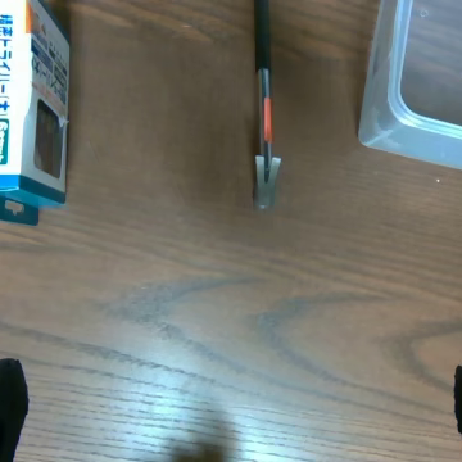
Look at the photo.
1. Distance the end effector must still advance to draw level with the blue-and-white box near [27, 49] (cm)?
about 20.1cm
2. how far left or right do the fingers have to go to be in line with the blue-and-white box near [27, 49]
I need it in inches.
5.4in left
